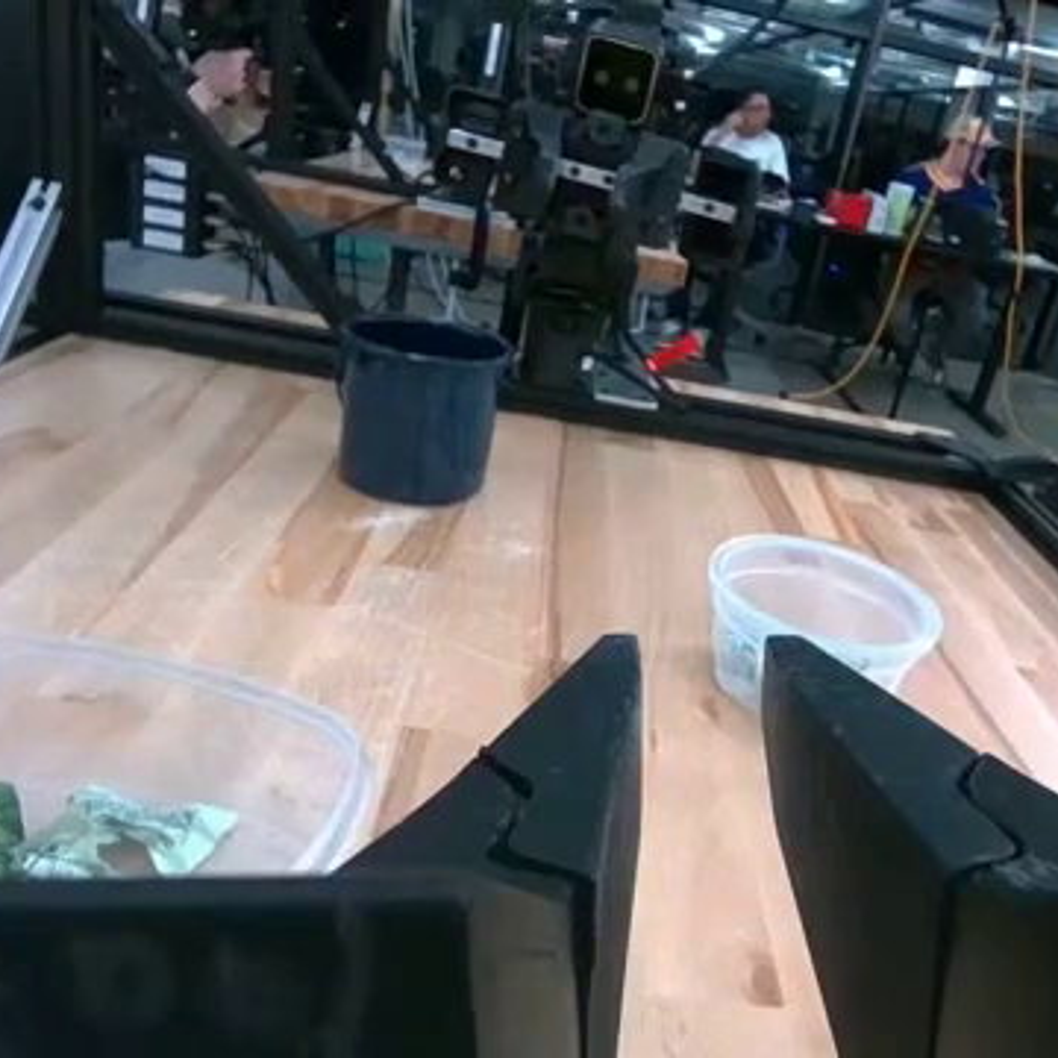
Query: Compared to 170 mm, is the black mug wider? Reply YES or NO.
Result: NO
